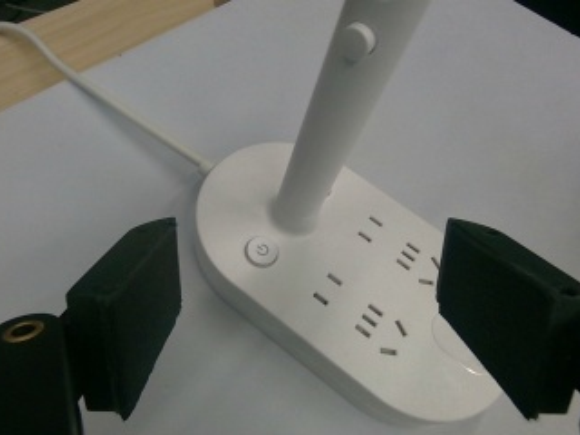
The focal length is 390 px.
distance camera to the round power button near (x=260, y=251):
19 cm
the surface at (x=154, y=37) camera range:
30 cm
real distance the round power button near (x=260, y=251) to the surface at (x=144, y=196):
8 cm
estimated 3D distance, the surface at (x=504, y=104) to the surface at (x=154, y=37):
30 cm
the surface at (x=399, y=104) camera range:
32 cm
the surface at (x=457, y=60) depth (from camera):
37 cm
